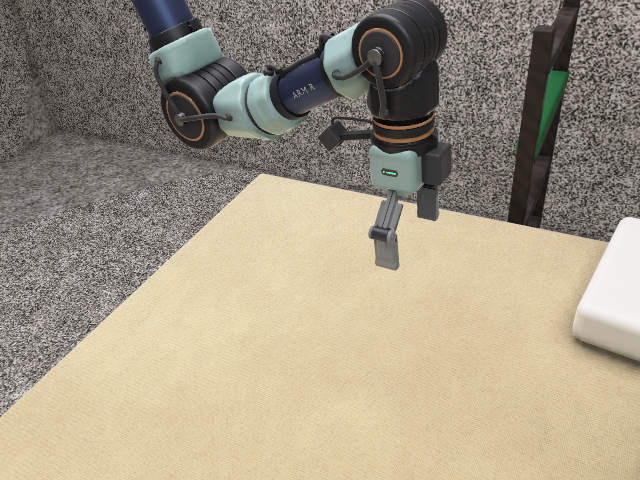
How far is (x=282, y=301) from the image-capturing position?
1.265 m

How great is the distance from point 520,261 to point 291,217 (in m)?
0.554

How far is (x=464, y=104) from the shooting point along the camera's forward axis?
2.454 m

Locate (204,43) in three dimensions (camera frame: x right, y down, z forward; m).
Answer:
(-0.143, -0.243, 0.747)

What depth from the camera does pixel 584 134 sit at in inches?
90.73

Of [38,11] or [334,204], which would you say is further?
[38,11]

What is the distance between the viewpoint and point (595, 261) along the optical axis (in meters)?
1.298

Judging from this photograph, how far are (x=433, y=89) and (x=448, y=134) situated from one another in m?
2.047

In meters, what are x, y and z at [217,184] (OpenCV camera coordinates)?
(-0.523, -0.283, 3.090)

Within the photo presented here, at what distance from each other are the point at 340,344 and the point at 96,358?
0.472 metres

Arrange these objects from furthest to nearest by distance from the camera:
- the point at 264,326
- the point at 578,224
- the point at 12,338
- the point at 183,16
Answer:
the point at 578,224
the point at 12,338
the point at 264,326
the point at 183,16

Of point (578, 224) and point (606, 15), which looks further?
point (578, 224)

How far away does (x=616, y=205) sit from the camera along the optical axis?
7.893ft

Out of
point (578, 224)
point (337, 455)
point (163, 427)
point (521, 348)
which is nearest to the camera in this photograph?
point (337, 455)

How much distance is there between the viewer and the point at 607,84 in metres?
2.167

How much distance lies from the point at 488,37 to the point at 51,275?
201.5 cm

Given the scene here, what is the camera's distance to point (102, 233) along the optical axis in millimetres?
2804

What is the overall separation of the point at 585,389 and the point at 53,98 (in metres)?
3.451

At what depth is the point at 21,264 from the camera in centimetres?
265.3

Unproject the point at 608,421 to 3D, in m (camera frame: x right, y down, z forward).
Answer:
(0.466, 0.293, 0.978)

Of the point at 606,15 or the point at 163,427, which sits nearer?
the point at 163,427

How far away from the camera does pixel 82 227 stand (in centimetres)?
285.6

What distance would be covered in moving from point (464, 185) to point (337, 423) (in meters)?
1.846
